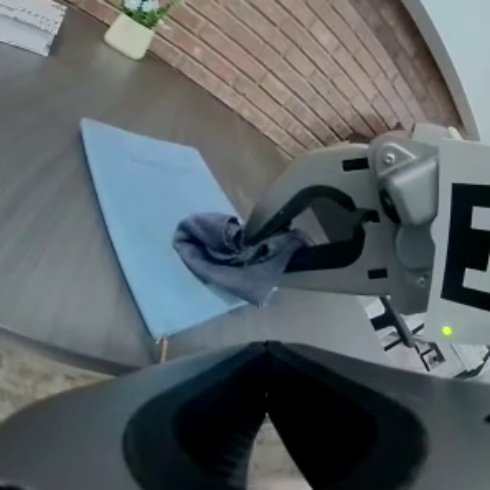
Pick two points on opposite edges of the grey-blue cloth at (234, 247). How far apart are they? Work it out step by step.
Actual size ≈ 8.0 cm
Edge pixels: (181, 223), (283, 270)
Apparent size = √((283 - 181)² + (270 - 223)²) = 112 px
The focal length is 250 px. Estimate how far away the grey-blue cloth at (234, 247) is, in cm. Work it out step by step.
Depth = focal length · actual size / apparent size = 250 · 8.0 / 112 = 17.9 cm
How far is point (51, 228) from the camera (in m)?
0.13
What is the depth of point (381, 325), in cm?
87.5
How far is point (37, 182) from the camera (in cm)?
13.6
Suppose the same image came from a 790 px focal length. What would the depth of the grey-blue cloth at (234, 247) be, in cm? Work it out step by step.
Depth = focal length · actual size / apparent size = 790 · 8.0 / 112 = 56.4 cm
